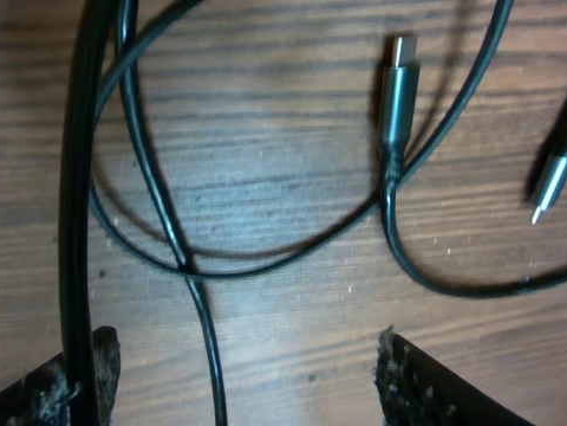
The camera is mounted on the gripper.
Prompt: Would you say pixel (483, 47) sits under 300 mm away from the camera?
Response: yes

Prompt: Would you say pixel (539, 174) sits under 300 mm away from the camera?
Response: yes

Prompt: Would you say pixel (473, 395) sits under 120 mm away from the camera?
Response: yes

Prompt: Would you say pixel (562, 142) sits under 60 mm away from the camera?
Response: no

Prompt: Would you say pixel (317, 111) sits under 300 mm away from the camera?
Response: yes

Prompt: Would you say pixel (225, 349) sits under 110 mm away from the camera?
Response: no

